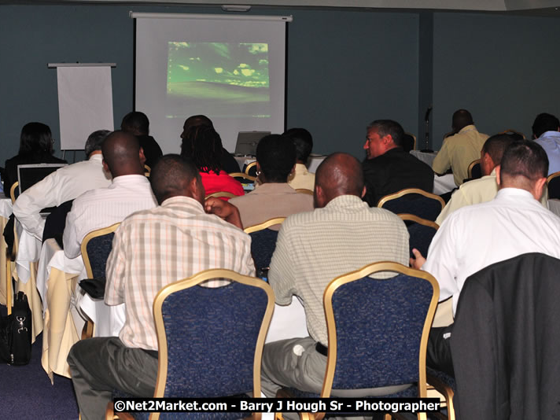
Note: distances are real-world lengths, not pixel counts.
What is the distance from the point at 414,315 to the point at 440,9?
30.4ft

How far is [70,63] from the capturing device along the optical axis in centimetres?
1061

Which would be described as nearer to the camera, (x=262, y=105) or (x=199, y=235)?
(x=199, y=235)

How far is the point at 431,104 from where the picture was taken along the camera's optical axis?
1160 centimetres

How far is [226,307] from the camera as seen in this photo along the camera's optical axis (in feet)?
8.02

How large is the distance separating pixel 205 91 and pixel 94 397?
8.48m

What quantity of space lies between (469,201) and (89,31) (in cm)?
795

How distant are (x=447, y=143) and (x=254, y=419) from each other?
227 inches

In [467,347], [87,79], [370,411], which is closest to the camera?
[467,347]

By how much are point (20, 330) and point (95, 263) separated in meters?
1.28

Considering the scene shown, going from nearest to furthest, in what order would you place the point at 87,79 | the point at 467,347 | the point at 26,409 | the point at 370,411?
the point at 467,347 → the point at 370,411 → the point at 26,409 → the point at 87,79

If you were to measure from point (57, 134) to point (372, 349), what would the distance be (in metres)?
9.05

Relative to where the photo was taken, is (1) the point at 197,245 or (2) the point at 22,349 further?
(2) the point at 22,349

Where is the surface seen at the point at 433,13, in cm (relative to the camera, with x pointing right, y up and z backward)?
(237, 303, -1147)

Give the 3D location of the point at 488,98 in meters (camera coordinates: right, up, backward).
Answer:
(3.31, 1.77, -11.82)

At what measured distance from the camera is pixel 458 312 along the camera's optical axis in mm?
2299

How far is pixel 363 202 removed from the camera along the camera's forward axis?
9.39 feet

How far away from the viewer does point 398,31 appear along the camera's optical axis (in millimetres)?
11814

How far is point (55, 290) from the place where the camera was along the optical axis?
3.88 metres

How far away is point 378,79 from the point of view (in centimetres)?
1181

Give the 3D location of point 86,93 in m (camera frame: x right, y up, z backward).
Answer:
(-2.76, 1.67, -10.61)

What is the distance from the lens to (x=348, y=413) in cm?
274

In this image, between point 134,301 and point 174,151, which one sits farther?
point 174,151
